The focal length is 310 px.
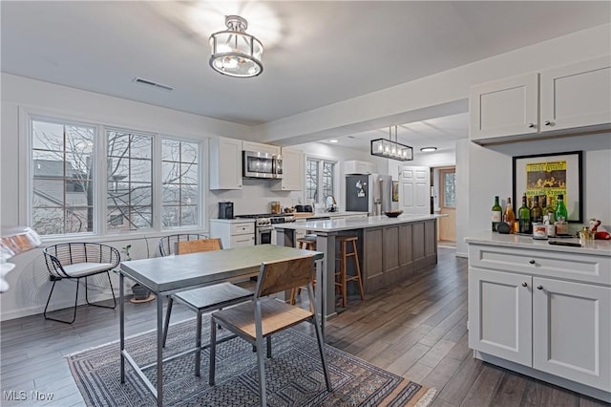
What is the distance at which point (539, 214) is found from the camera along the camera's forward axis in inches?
101

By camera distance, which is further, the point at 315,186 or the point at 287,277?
the point at 315,186

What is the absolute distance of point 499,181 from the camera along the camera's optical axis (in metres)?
2.84

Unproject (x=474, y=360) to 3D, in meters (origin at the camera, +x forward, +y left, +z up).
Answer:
(2.37, -1.31, -1.21)

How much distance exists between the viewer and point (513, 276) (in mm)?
2168

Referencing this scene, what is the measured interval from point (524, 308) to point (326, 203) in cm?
500

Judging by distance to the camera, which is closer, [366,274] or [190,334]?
[190,334]

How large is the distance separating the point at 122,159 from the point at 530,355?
476 cm

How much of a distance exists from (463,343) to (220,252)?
222cm

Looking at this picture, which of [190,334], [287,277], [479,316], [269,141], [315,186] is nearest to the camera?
[287,277]

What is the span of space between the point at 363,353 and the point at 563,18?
291 cm

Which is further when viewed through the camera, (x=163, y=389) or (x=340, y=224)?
(x=340, y=224)

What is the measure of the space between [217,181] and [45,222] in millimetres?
2104

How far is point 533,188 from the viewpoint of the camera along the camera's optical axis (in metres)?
2.65

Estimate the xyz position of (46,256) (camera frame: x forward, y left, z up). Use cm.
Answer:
(325, 275, -56)

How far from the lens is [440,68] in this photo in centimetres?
301

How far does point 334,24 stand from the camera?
229cm

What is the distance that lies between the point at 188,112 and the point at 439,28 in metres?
3.55

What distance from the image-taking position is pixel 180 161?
4.71m

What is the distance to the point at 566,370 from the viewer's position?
6.43ft

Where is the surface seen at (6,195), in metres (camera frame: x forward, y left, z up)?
(3.20, 3.12, 0.08)

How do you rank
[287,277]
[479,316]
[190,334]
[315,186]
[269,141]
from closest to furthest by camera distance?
[287,277] → [479,316] → [190,334] → [269,141] → [315,186]

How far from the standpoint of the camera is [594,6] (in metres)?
2.07
